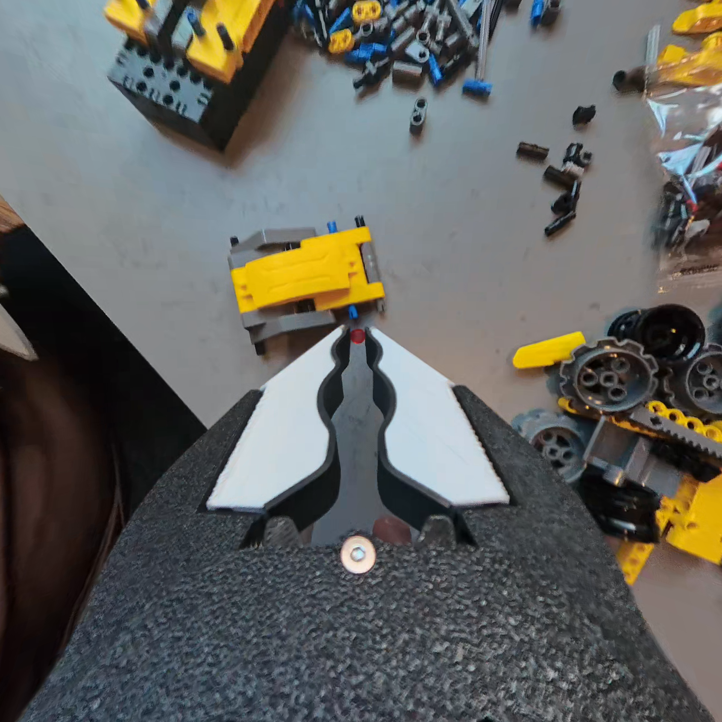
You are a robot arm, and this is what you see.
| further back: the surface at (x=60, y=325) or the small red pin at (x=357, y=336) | surface at (x=60, y=325) |
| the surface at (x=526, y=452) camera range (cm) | 7.6 |
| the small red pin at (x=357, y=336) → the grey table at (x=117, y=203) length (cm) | 16.9 |
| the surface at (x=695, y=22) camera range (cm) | 15.9 |
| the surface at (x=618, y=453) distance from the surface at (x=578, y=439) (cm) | 2.6 |
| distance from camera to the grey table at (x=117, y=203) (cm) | 18.3 |
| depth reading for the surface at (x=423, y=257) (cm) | 17.3 |
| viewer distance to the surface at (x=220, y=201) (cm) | 18.0 |
